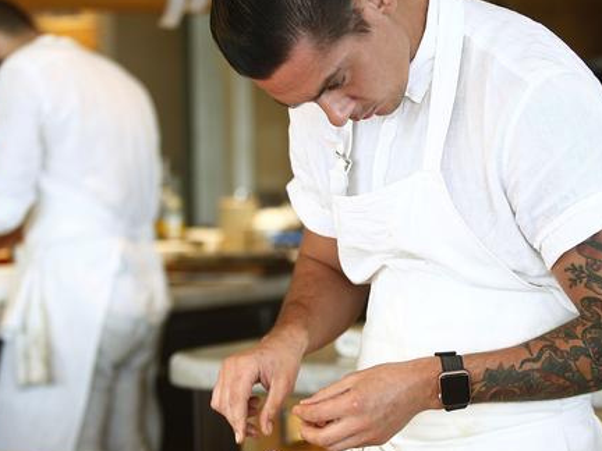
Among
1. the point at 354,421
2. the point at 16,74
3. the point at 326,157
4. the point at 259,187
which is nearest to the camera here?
the point at 354,421

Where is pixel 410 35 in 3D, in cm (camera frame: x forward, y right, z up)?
(240, 16, 28)

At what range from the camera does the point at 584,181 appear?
7.34 ft

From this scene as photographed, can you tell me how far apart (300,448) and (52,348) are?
1221 millimetres

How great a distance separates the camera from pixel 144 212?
206 inches

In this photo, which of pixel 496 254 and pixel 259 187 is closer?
pixel 496 254

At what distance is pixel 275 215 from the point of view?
298 inches

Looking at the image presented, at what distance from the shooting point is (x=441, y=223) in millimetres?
2417

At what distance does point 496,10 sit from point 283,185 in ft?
22.9

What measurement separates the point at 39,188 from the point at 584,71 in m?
2.98

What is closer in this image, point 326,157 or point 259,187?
point 326,157

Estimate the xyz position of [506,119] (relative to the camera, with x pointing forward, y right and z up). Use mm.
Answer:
(2300, 292, 151)

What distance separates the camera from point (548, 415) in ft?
8.02

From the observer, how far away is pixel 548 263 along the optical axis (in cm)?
230

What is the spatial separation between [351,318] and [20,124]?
7.61ft

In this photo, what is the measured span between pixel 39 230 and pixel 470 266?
9.28 feet

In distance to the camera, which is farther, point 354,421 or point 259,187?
point 259,187

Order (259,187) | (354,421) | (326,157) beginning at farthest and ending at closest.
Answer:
(259,187) > (326,157) > (354,421)

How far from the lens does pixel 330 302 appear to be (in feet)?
9.04

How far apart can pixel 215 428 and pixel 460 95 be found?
172 cm

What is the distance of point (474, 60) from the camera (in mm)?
2395

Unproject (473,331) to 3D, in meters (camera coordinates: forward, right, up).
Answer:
(2.45, 0.26, -0.16)

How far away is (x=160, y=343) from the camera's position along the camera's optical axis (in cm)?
558
